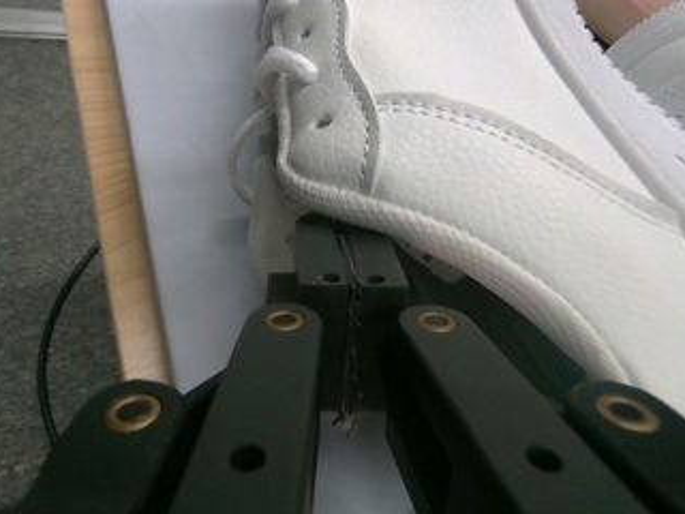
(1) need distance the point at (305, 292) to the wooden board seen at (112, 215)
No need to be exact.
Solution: 12 cm
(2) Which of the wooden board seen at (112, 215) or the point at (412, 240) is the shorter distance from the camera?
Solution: The point at (412, 240)
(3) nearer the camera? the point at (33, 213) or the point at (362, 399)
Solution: The point at (362, 399)
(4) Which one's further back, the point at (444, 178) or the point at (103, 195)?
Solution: The point at (103, 195)
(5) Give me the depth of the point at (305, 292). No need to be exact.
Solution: 8 cm
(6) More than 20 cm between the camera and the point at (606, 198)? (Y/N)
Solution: N
